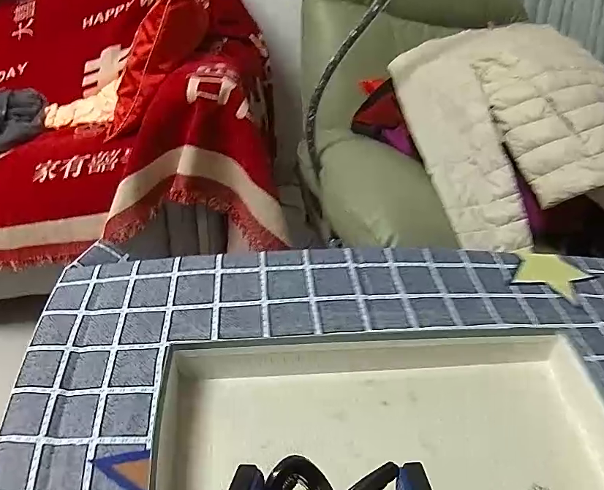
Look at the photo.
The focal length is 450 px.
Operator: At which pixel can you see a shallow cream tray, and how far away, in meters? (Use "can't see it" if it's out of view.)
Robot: (582, 372), 0.272 metres
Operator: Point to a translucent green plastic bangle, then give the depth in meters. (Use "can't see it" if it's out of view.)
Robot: can't see it
